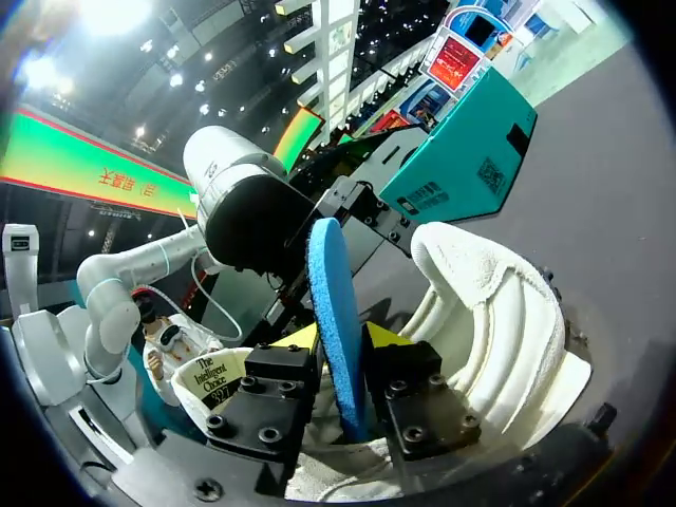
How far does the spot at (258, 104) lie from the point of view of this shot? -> Approximately 513 centimeters.
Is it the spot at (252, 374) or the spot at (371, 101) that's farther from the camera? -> The spot at (371, 101) is the farther one.
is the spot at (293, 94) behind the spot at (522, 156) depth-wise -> yes
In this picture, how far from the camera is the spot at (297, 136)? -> Looks like 621 centimeters.
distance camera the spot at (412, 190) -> It's roughly 43 centimeters from the lens.
